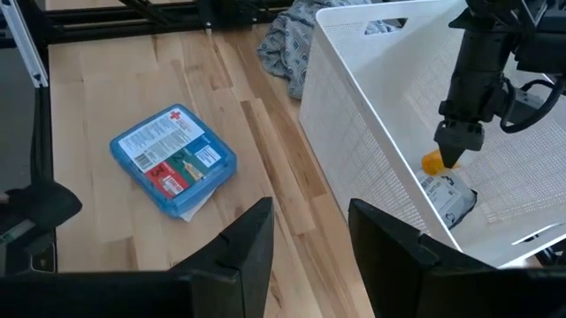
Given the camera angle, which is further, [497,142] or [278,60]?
[278,60]

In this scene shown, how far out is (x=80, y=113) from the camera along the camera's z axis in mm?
492

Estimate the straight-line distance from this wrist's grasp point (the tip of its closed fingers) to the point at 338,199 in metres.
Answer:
0.39

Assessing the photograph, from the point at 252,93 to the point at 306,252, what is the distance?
0.33 metres

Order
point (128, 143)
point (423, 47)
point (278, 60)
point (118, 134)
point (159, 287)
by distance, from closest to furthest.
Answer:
1. point (159, 287)
2. point (128, 143)
3. point (118, 134)
4. point (423, 47)
5. point (278, 60)

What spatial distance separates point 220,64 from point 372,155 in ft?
1.32

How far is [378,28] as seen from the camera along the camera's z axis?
48.1 cm

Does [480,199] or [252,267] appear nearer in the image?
[252,267]

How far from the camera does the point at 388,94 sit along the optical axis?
621mm

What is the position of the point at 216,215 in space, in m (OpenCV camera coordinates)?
(-0.112, 0.086, 0.450)

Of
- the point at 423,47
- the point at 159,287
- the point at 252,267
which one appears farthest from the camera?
the point at 423,47

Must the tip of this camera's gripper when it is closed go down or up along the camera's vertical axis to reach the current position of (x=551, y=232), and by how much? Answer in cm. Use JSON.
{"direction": "down", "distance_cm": 5.7}

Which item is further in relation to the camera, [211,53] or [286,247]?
[211,53]

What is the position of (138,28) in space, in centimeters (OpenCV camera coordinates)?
(-31.3, -27.6, 59.4)

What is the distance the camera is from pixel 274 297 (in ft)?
1.33

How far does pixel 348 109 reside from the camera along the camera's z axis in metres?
0.38

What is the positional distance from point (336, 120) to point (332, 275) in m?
0.23

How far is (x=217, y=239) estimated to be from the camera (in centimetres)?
7.2

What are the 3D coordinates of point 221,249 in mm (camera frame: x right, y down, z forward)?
(-16, 21, 67)

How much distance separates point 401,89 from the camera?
2.042ft

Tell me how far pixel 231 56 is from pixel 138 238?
0.41m

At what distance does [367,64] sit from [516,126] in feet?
0.84

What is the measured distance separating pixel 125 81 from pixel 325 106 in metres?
0.39

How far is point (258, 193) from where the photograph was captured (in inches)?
18.84

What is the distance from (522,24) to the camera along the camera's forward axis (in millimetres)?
311

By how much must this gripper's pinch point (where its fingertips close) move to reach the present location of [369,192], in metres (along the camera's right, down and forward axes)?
(0.100, 0.025, 0.280)

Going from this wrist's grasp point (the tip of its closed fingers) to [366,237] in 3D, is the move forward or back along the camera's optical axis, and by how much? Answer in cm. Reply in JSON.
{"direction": "back", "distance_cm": 2.2}
